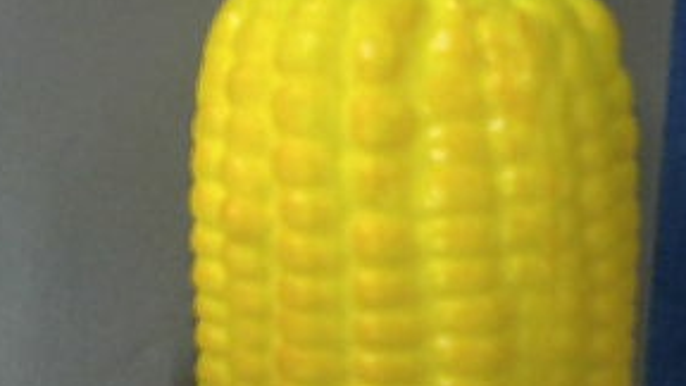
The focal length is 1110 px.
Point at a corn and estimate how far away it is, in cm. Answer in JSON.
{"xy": [418, 134], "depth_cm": 10.6}
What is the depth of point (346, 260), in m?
0.108
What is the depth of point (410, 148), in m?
0.106
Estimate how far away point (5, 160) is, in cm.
15.0
